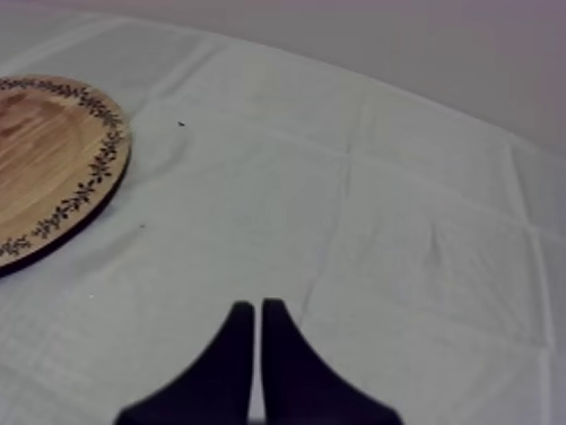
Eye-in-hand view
closest to cam between the point at (146, 317) and the point at (57, 162)?
That's the point at (146, 317).
Tell me how far it is between the point at (539, 44) and the board at (31, 170). No need to be exact.
About 25 inches apart.
How much farther into the scene does the point at (539, 44) lie than the board at (31, 170)? No need to be exact.
The point at (539, 44) sits 7 inches further back.
Along the viewing direction, how far away is the point at (158, 300)? No need to be exact.
The depth is 11 inches.
Estimate the distance that separates the point at (158, 300) and the point at (57, 162). No need to be exact.
~6 inches
